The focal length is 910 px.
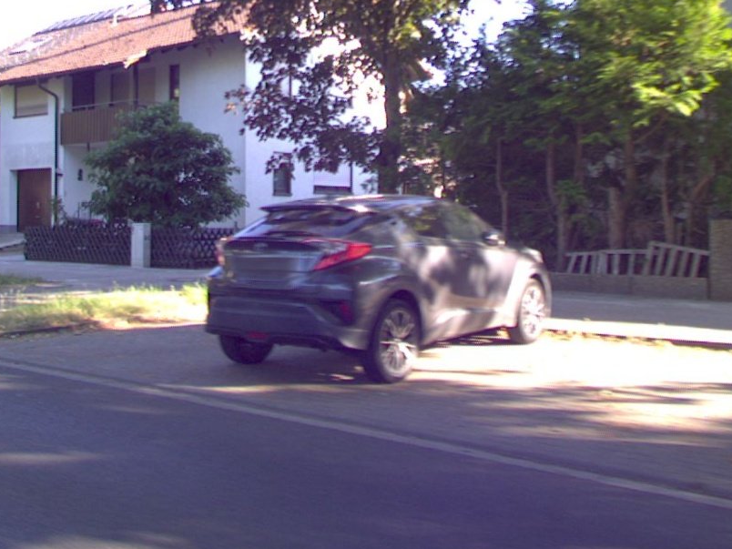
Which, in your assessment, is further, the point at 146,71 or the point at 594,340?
the point at 146,71

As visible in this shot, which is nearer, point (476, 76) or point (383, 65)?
point (476, 76)

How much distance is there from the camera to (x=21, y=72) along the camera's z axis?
29.6 meters

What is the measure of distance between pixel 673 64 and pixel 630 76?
709 millimetres

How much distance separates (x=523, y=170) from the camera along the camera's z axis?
16.6 meters

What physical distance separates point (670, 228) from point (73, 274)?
38.8 ft

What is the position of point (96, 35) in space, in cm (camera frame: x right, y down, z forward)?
(-1008, -868, 3264)

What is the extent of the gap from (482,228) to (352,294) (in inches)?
95.0

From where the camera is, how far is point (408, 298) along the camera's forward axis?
7.78 meters

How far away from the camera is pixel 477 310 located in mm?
8577

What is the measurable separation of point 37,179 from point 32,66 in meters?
3.96

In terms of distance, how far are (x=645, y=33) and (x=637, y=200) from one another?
2.69 meters

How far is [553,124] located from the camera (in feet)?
54.4

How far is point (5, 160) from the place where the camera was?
3000 centimetres

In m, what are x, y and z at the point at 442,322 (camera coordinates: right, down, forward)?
(0.64, 0.40, 8.01)

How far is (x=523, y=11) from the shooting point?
581 inches

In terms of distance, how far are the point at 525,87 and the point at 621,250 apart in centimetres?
283

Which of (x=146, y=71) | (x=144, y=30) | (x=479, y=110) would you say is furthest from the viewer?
(x=144, y=30)

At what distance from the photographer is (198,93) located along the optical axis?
26259 millimetres

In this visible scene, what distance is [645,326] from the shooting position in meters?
10.4

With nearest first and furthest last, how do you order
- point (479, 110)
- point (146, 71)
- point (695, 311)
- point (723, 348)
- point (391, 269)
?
point (391, 269) < point (723, 348) < point (695, 311) < point (479, 110) < point (146, 71)

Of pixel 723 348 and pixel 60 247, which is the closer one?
pixel 723 348

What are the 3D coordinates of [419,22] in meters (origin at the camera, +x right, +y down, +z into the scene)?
(0.96, -4.50, 16.53)
